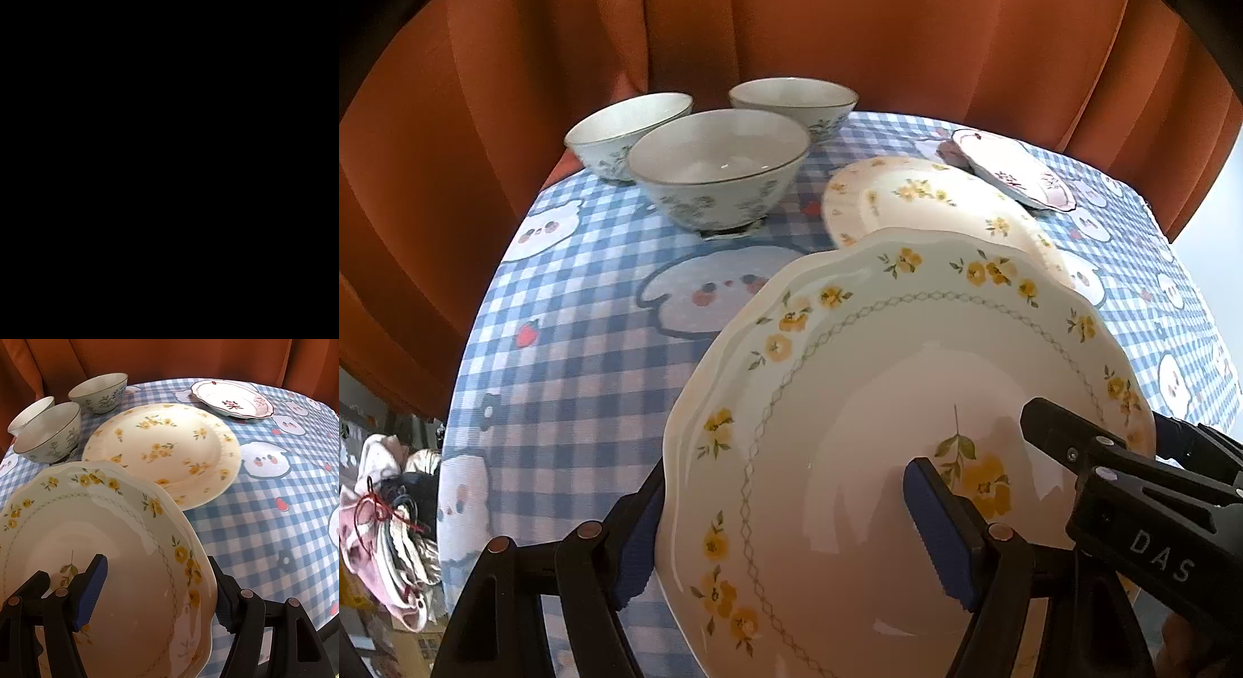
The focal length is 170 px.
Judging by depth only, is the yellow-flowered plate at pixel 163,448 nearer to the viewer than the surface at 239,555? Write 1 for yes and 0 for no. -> 0
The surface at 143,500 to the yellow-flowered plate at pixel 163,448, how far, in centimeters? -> roughly 15.0cm
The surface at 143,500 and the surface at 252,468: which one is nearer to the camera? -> the surface at 143,500
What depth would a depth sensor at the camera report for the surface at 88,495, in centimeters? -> roughly 12.8cm
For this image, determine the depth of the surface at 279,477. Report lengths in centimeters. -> roughly 22.3cm
